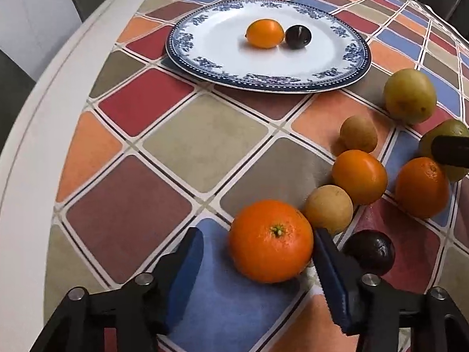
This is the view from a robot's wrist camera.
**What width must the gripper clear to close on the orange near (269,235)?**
The orange near (269,235): about 3.8 centimeters.

